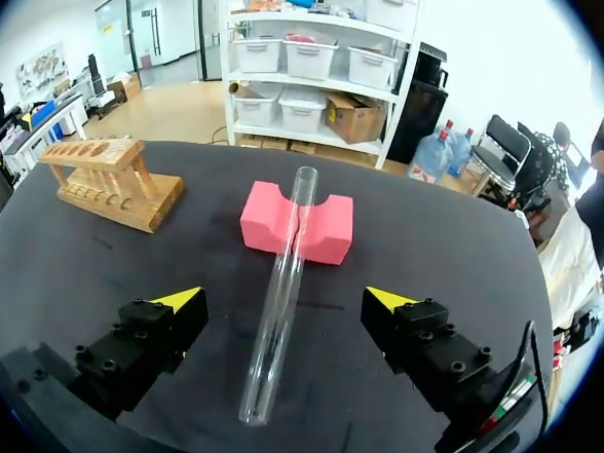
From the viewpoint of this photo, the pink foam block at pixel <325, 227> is 0.15 m away.
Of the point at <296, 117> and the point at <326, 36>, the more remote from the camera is the point at <296, 117>.
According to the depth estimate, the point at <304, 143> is 1.54 m from the camera.
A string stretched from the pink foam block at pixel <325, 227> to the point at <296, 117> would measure 1.37 m.
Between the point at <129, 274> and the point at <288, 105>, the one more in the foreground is the point at <129, 274>.
